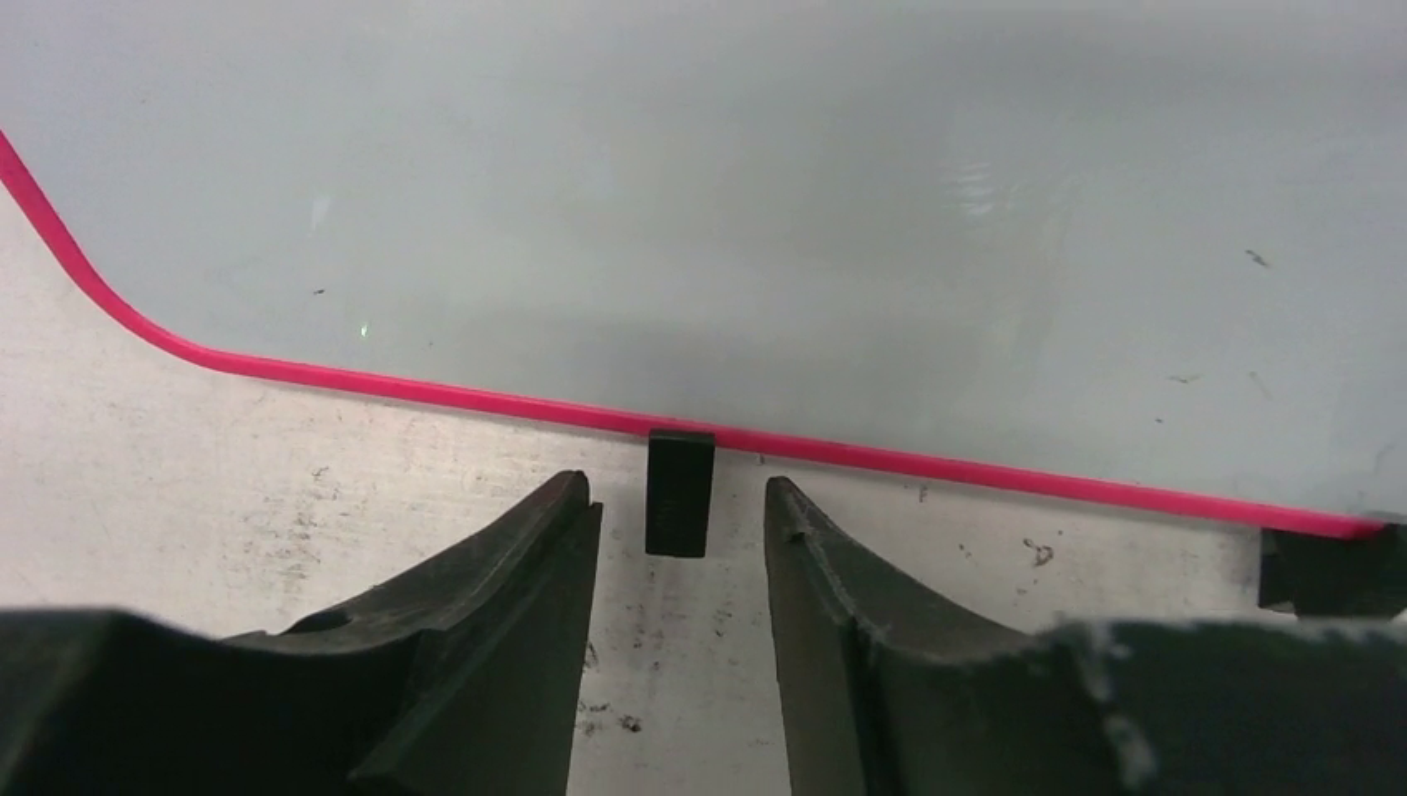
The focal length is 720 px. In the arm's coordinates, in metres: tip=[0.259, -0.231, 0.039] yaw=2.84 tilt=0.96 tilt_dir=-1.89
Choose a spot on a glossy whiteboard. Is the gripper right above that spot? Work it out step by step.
Glossy whiteboard: pixel (934, 228)
Going straight down, the gripper lands at: (675, 487)
Error right in the picture ≈ 0.063 m
Error up in the picture ≈ 0.065 m
Picture right, in the arm's axes = (cos(yaw), sin(yaw)) = (cos(2.84), sin(2.84)) = (-0.955, 0.297)
Picture up, in the arm's axes = (-sin(yaw), cos(yaw)) = (-0.297, -0.955)
Move = error right · picture right + error up · picture up = 0.063 · (-0.955, 0.297) + 0.065 · (-0.297, -0.955) = (-0.079, -0.043) m
New position = tip + move = (0.259, -0.231) + (-0.079, -0.043) = (0.180, -0.274) m
Length of the move = √((-0.079)² + (-0.043)²) = 0.090 m
Lined up (within 0.02 m)? 0.090 ≥ 0.02, so no
